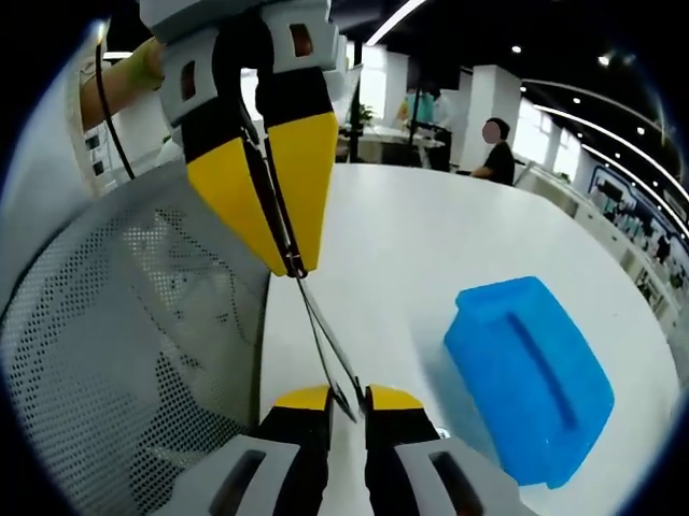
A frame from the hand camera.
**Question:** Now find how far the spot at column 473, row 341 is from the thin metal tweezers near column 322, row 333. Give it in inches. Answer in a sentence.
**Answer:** The distance from the thin metal tweezers near column 322, row 333 to the spot at column 473, row 341 is 4.9 in.

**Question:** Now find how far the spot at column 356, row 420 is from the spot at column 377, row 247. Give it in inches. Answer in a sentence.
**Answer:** The distance from the spot at column 377, row 247 to the spot at column 356, row 420 is 8.4 in.

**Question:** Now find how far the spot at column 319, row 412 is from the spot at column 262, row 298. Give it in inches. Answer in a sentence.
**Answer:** The distance from the spot at column 262, row 298 to the spot at column 319, row 412 is 7.1 in.

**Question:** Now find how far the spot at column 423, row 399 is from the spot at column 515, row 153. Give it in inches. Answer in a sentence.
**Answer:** The distance from the spot at column 515, row 153 to the spot at column 423, row 399 is 210.6 in.

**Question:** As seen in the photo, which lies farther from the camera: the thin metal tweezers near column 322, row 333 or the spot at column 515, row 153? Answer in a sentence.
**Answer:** Between the thin metal tweezers near column 322, row 333 and the spot at column 515, row 153, the one lying at greater depth is the spot at column 515, row 153.

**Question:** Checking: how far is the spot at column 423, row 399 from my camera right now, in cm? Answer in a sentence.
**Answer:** The spot at column 423, row 399 sits 14.8 cm from the camera.

